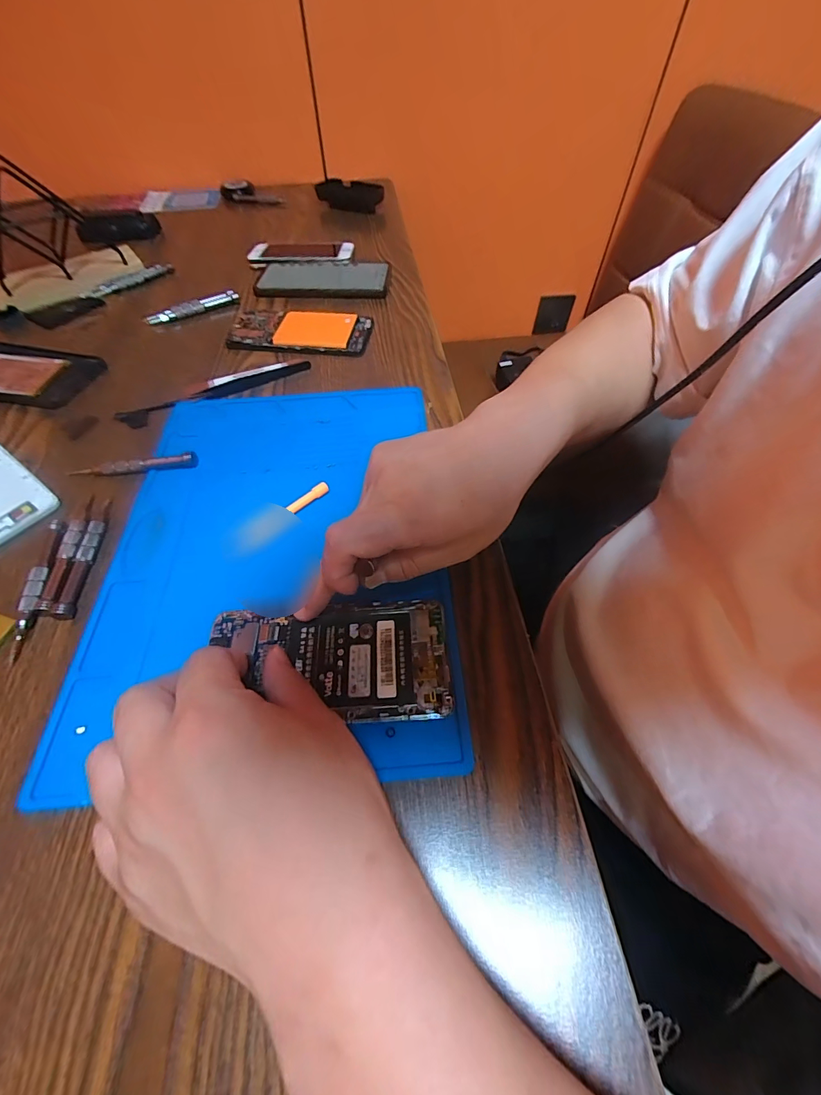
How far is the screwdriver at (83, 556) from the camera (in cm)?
28.7
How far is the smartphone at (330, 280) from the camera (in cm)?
51.2
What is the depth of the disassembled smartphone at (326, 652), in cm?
23.8
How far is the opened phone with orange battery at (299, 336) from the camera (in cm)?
44.3
